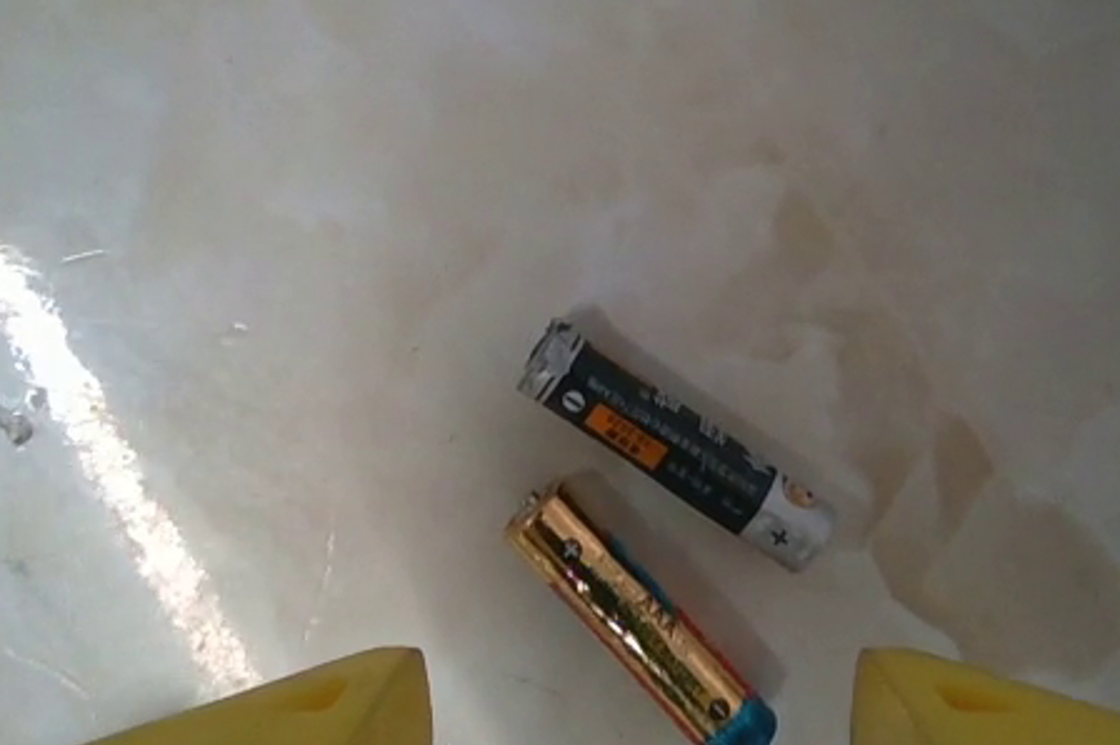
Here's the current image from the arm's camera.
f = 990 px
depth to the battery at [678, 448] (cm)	11.9
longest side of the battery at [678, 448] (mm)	45
